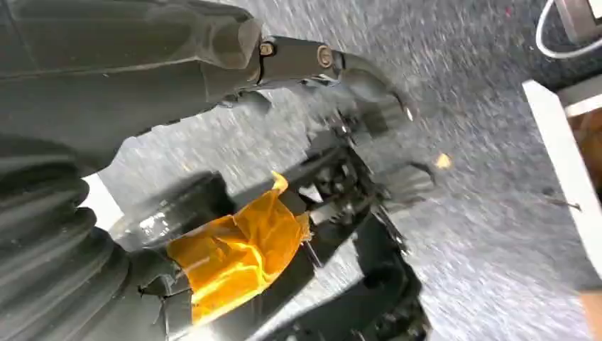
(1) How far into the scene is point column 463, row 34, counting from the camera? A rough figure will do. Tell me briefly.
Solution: The depth is 59 centimetres.
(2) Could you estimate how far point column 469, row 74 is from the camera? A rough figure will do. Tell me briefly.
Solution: About 62 centimetres.
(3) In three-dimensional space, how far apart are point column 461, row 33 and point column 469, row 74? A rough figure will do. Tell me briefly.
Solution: Best guess: 8 centimetres.
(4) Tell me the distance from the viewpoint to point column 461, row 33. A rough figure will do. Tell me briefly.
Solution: Roughly 59 centimetres.
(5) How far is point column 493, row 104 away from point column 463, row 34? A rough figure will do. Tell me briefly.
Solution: Just about 16 centimetres.
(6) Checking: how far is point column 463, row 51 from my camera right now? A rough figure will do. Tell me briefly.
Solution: Its depth is about 61 centimetres.
